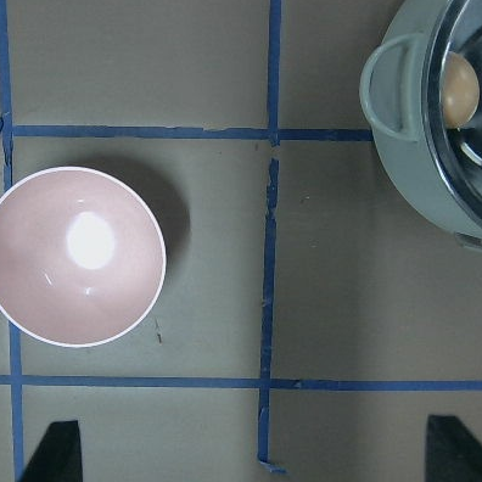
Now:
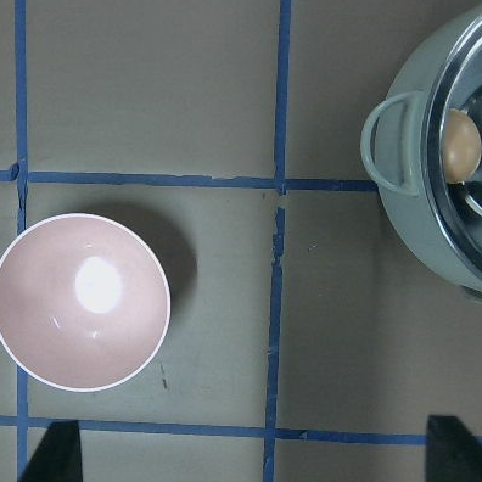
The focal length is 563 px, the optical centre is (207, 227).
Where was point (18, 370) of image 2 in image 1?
[11, 328]
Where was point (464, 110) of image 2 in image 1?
[461, 53]
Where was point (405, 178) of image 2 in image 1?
[404, 124]
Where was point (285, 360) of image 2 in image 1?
[279, 312]
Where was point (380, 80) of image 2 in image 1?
[374, 26]
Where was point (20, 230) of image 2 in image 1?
[7, 186]
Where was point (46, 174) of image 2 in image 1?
[33, 128]
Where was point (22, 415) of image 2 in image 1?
[16, 373]
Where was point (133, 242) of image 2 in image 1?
[125, 196]
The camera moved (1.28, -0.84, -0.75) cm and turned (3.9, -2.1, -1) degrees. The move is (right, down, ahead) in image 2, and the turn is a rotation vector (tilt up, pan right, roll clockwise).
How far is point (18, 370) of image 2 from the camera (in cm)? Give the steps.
Same point in image 1: (11, 328)
Lens distortion: small
Corrected for the turn = (11, 328) rotated by (-3.9, 2.1, 1) degrees = (29, 363)
Parallax in x = 29 - 18 = 11 px
Pixels from centre = 29 - 207 = -178 px
Depth = (focal length × move right - pixels from centre × move ahead) / parallax = (563 × 1.28 - (-178) × (-0.75)) / 11 = (720.64 - 133.5) / 11 = 587.14 / 11 = 53.4 cm
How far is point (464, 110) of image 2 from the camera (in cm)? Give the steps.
Same point in image 1: (461, 53)
Lens distortion: small
Corrected for the turn = (461, 53) rotated by (-3.9, 2.1, 1) degrees = (484, 96)
Parallax in x = 484 - 464 = 20 px
Pixels from centre = 484 - 207 = 277 px
Depth = (focal length × move right - pixels from centre × move ahead) / parallax = (563 × 1.28 - 277 × (-0.75)) / 20 = (720.64 - (-207.75)) / 20 = 928.39 / 20 = 46.4 cm
